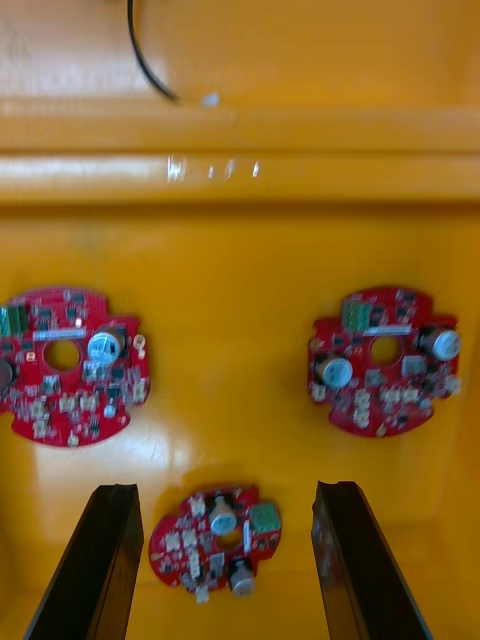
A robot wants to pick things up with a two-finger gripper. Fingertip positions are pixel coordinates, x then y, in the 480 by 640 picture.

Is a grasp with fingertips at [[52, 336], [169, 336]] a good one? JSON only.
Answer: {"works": true}

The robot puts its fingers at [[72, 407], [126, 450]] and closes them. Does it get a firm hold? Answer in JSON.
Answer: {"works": false, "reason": "misses"}

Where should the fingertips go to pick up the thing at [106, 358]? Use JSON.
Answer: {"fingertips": [[81, 317], [137, 366]]}

